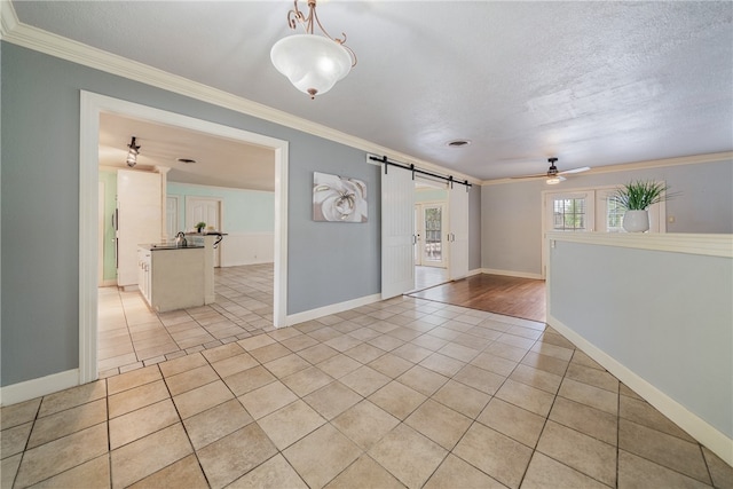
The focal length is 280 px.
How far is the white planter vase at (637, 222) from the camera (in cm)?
238.0
